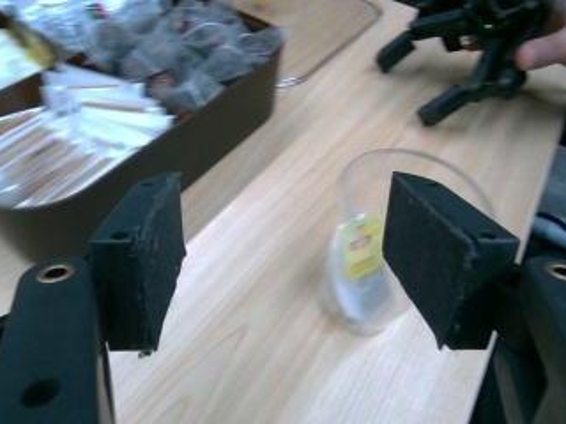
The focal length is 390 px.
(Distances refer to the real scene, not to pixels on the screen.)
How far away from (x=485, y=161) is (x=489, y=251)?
301 millimetres

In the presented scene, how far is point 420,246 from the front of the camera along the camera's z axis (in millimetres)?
98

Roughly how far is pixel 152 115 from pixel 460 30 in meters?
0.290

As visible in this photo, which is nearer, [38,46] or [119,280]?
[119,280]

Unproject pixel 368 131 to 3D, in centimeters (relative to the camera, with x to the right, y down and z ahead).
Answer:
(7.6, -7.2, 34.8)

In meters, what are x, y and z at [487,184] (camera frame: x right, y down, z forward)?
(0.167, -0.022, 0.324)

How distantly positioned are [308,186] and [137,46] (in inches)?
6.53

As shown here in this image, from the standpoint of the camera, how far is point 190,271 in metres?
0.242

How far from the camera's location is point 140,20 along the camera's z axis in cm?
31.4

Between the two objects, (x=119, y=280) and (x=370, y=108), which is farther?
(x=370, y=108)

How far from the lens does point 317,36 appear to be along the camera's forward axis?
44.2cm

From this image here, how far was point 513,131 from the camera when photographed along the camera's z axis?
1.224ft

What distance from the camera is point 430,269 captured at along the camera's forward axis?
93mm

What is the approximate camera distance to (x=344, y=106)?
366 mm

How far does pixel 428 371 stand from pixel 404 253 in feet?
0.488

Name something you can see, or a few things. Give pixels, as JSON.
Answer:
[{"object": "small yellow-tagged packet", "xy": [361, 244]}]

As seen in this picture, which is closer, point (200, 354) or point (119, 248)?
point (119, 248)

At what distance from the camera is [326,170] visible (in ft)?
1.021
